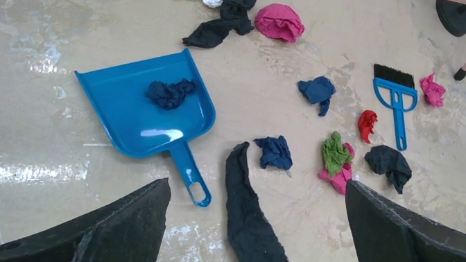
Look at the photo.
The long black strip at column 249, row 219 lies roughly 21.4 centimeters from the fingertips.
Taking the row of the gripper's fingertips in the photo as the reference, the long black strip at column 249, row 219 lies below it.
